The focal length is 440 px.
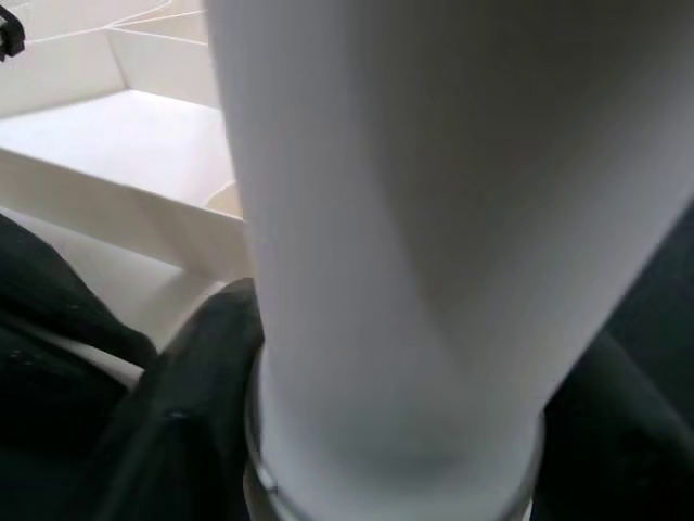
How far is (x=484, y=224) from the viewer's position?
0.155 ft

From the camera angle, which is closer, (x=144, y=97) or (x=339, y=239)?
(x=339, y=239)

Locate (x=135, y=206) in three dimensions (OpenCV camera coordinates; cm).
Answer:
(-8.0, -1.9, 16.6)

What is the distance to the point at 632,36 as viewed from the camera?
36 millimetres

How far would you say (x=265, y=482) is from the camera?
5.8 cm

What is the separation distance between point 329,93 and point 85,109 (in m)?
0.270

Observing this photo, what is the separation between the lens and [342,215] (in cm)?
5.0

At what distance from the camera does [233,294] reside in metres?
0.072

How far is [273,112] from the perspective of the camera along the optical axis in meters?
0.046

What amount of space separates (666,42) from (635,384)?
4.6cm

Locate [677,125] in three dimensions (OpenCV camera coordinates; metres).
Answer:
(0.031, -0.012, 0.041)

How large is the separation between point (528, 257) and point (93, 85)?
300 mm

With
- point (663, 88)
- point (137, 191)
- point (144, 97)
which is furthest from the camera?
point (144, 97)

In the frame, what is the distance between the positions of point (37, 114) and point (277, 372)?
0.267m

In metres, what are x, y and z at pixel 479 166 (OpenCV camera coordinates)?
(0.014, -0.009, 0.044)

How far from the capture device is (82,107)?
0.256m

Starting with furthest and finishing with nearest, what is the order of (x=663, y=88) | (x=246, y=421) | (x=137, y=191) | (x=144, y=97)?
(x=144, y=97), (x=137, y=191), (x=246, y=421), (x=663, y=88)

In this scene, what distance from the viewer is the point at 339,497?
0.057 metres

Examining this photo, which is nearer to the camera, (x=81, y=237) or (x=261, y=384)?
(x=261, y=384)

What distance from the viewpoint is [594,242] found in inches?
1.93
